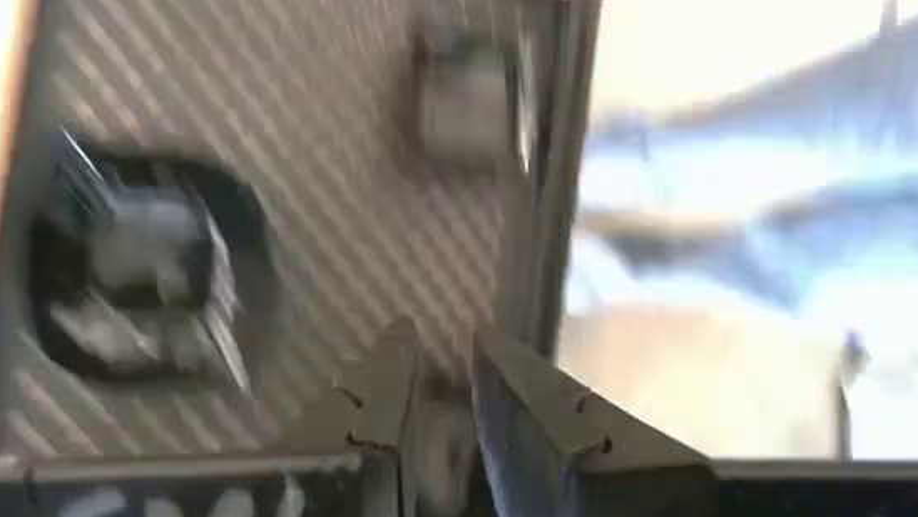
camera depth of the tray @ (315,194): 24 centimetres
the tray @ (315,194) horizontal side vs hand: left
